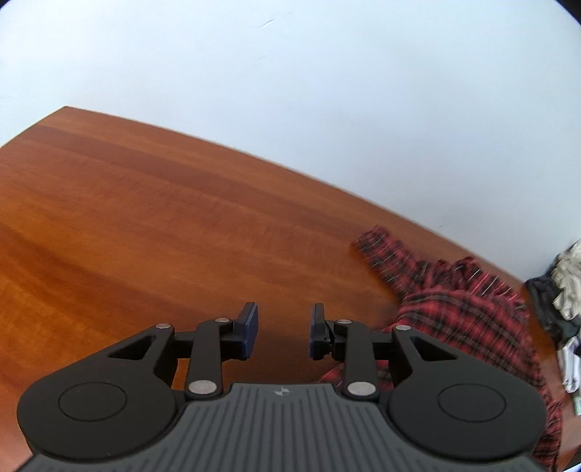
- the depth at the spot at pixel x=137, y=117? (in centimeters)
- approx. 41.0 centimetres
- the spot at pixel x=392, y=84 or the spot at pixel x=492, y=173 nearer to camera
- the spot at pixel x=392, y=84
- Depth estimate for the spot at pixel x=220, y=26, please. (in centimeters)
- approx. 30.9 centimetres
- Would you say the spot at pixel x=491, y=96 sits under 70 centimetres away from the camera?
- yes
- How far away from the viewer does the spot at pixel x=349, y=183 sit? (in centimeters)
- approx. 48.8 centimetres
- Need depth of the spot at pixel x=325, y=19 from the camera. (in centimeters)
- approx. 29.8 centimetres
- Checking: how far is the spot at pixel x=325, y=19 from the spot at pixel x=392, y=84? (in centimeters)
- approx. 14.6 centimetres
